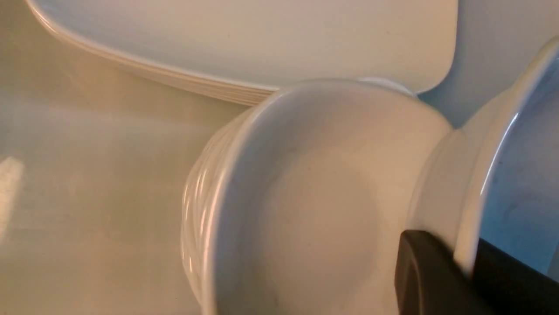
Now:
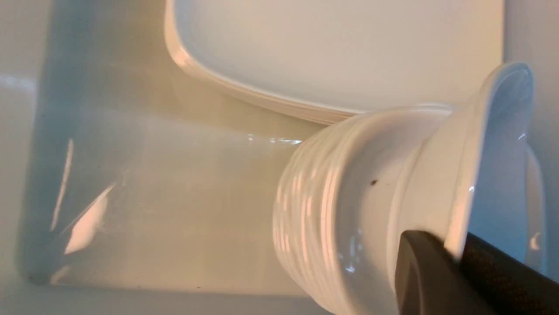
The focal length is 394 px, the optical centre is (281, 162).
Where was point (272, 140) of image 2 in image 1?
[182, 126]
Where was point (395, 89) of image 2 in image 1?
[325, 61]
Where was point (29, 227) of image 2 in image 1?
out of view
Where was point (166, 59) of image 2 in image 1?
[33, 24]
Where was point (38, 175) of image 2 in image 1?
out of view
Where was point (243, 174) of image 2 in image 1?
[146, 170]
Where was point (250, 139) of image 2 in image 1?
[154, 126]
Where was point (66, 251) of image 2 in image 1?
out of view
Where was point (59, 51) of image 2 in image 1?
out of view
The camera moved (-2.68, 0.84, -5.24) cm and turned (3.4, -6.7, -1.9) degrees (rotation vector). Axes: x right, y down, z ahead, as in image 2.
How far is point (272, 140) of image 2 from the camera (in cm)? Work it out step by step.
Match in image 1: (182, 126)
Lens distortion: small
With the camera's turn undone = (182, 126) rotated by (-3.4, 6.7, 1.9) degrees = (231, 148)
Disparity in x = 231 - 272 = -41 px
Pixels from centre = 231 - 281 = -50 px
Depth = (focal length * move right - pixels from centre * move ahead) / disparity = (394 * (-2.68) - (-50) * (-5.24)) / (-41) = (-1055.92 - 262) / (-41) = -1317.92 / (-41) = 32.1 cm
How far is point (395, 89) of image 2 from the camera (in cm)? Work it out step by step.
Match in image 1: (325, 61)
Lens distortion: small
With the camera's turn undone = (325, 61) rotated by (-3.4, 6.7, 1.9) degrees = (375, 86)
Disparity in x = 375 - 395 = -20 px
Pixels from centre = 375 - 281 = 94 px
Depth = (focal length * move right - pixels from centre * move ahead) / disparity = (394 * (-2.68) - 94 * (-5.24)) / (-20) = (-1055.92 - (-492.56)) / (-20) = -563.36 / (-20) = 28.2 cm
